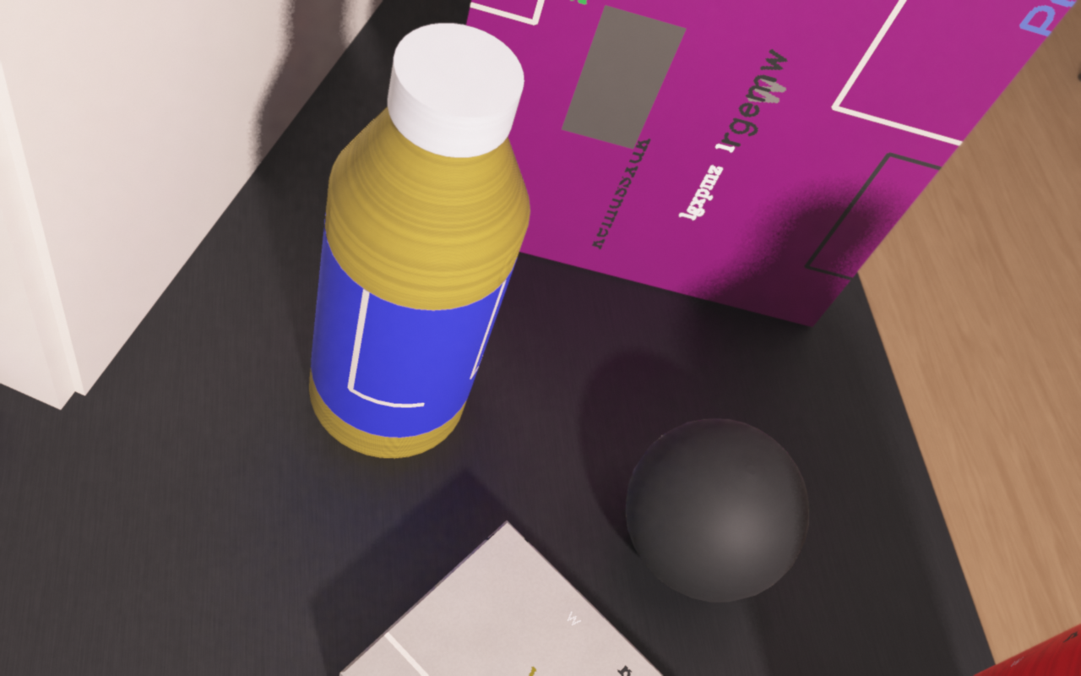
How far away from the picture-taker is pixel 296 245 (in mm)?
383

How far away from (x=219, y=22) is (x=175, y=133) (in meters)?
0.04

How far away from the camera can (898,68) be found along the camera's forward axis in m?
0.31

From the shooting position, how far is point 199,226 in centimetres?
36.6

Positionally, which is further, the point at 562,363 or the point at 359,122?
the point at 359,122

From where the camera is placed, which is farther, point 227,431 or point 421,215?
point 227,431

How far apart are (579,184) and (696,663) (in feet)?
0.54

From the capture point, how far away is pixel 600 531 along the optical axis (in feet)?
1.15

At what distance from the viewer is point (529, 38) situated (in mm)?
320

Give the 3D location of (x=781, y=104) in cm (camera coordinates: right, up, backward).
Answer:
(7.5, 7.3, -32.8)

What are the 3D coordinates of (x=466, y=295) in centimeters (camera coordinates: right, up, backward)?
(-1.9, 1.1, -27.4)

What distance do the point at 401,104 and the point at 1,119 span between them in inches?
3.48

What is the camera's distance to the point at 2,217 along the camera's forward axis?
25.1cm

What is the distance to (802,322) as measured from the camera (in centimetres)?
41.6

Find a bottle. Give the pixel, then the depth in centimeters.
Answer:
(419, 245), 25.8 centimeters

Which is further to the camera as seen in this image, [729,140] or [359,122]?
[359,122]

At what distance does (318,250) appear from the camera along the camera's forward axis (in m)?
0.38

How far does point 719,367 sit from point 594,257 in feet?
0.21
